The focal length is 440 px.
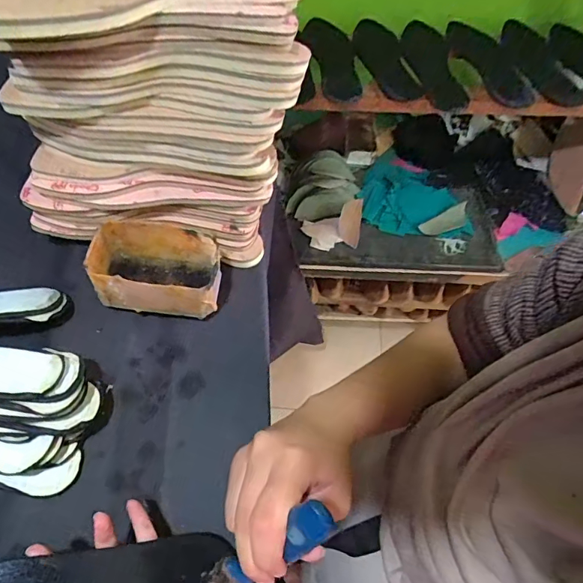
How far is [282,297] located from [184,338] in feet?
2.00

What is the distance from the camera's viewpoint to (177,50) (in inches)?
14.84

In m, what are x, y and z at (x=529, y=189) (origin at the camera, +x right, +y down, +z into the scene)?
(0.459, -0.190, 0.986)

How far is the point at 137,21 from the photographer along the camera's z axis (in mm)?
346

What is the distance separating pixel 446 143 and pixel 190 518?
98.7 centimetres

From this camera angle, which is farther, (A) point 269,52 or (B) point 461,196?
(B) point 461,196

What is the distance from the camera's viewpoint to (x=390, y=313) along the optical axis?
130.9 centimetres

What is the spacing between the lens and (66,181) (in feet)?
1.41

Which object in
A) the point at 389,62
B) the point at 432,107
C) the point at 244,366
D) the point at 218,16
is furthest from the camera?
the point at 389,62

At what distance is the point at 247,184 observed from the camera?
46.0 cm

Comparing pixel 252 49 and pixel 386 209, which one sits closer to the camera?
pixel 252 49

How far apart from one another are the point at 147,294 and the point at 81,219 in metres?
0.12

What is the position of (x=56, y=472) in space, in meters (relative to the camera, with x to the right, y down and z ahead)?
(-0.209, 0.160, 0.351)

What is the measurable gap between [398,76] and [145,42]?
58.6cm

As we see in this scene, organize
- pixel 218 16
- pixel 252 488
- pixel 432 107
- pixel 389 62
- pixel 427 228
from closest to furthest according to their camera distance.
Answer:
pixel 252 488 → pixel 218 16 → pixel 432 107 → pixel 389 62 → pixel 427 228

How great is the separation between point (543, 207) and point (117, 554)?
3.249 feet

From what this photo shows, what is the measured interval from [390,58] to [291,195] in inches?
10.57

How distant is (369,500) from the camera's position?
0.40 meters

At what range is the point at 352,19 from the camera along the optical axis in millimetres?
1191

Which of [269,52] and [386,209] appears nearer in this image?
[269,52]

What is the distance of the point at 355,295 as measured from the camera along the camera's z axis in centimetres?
111.3

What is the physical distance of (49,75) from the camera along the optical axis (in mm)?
354

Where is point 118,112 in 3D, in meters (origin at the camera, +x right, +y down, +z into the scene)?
(-0.154, -0.154, 0.392)
